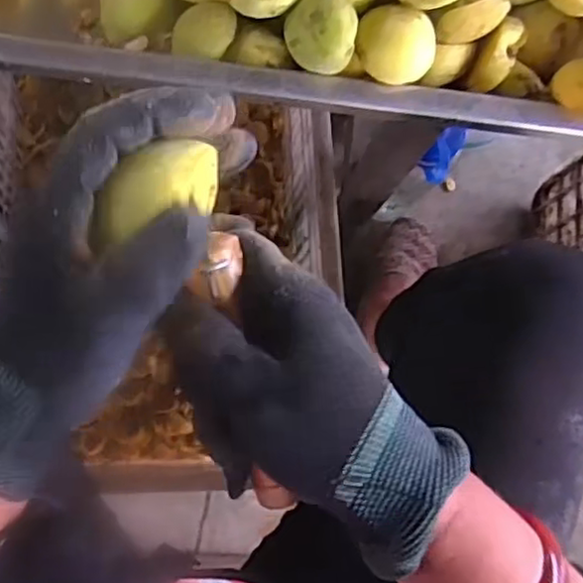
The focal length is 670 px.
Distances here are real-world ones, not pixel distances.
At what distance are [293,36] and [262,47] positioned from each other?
26 mm

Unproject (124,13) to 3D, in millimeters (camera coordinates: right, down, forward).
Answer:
(-127, -211, 489)

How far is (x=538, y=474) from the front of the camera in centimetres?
43.5

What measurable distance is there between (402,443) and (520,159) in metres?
0.810

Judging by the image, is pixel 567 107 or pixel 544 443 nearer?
pixel 544 443

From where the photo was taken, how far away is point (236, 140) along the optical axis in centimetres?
27.1

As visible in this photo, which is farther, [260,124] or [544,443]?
[260,124]

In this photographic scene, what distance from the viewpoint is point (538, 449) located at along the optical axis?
0.438 meters

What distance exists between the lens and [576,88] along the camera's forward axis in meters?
0.489

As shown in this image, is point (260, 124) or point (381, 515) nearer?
point (381, 515)

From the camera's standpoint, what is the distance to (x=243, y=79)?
466 mm

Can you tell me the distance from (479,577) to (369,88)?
0.341 metres

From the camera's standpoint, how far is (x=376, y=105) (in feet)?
1.595

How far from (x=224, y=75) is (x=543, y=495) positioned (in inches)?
13.48

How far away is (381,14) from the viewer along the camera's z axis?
0.471 metres

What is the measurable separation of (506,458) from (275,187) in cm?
46.9

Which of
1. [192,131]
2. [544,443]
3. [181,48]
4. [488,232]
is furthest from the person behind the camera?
[488,232]

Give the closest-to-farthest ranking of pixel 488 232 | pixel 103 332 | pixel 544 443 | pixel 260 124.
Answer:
pixel 103 332, pixel 544 443, pixel 260 124, pixel 488 232

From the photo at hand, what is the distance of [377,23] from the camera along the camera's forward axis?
1.546ft

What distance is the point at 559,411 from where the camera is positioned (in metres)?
0.434

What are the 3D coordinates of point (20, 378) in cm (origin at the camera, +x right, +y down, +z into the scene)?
(-9.5, 3.0, 22.2)

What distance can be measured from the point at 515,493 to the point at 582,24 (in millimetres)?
341

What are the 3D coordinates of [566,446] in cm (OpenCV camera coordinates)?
(16.4, 9.4, 43.3)
